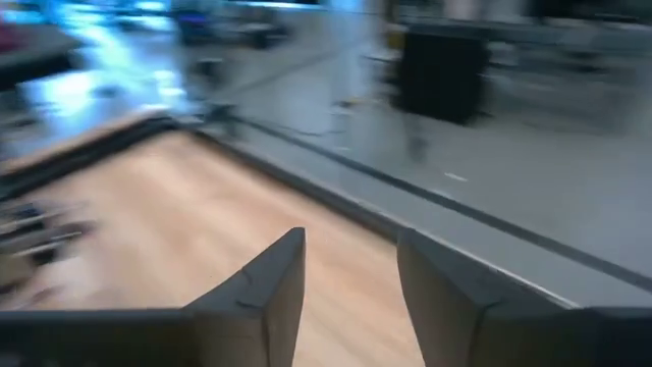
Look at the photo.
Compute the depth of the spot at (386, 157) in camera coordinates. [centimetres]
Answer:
206.4 cm
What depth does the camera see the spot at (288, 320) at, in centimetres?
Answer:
7.7 cm
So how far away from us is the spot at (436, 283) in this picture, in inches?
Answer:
3.1 in
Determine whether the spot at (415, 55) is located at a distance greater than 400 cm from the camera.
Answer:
nope
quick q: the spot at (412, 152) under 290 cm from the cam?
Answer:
yep
